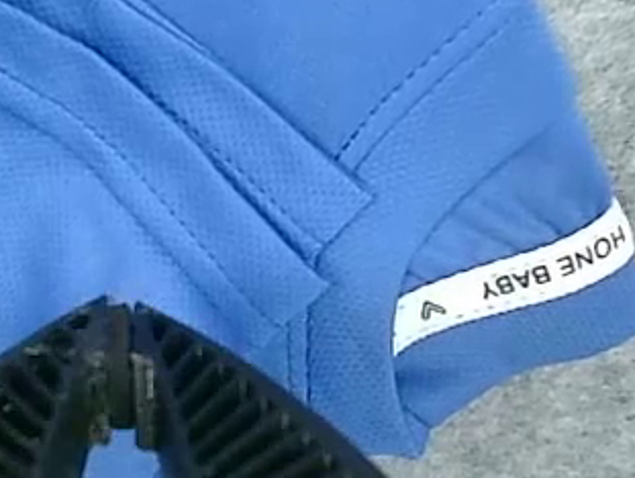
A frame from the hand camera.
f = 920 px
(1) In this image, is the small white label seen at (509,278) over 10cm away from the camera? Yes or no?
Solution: yes
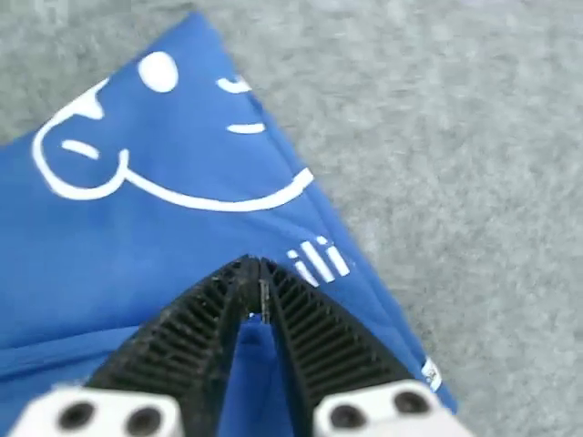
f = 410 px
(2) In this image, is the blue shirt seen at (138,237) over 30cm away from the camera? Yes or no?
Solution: no
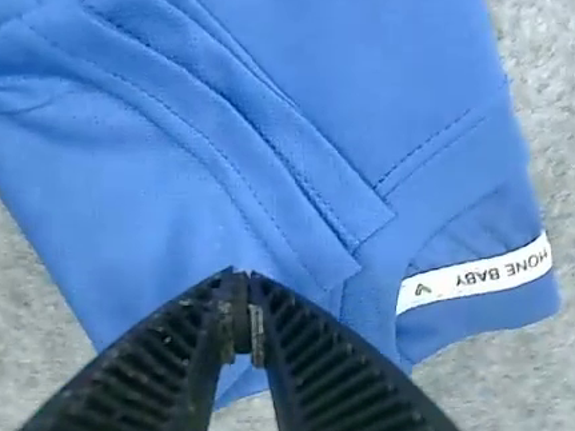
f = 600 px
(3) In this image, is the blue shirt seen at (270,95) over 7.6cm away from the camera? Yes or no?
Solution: yes
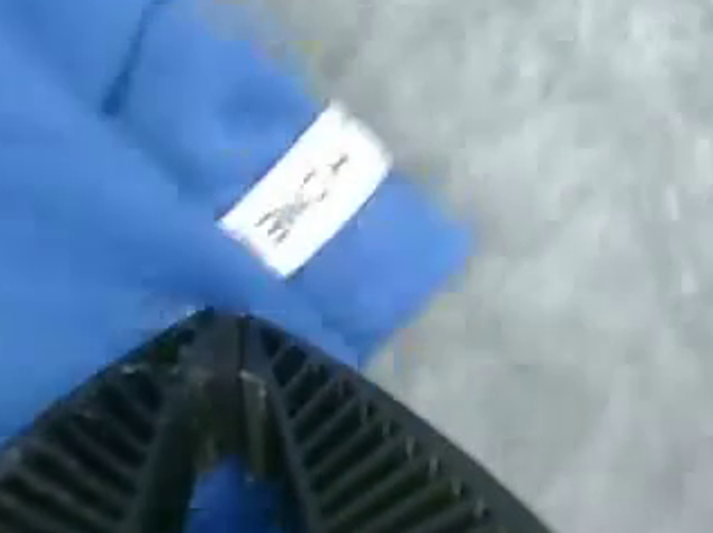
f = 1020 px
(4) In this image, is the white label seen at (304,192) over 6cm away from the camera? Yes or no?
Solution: yes
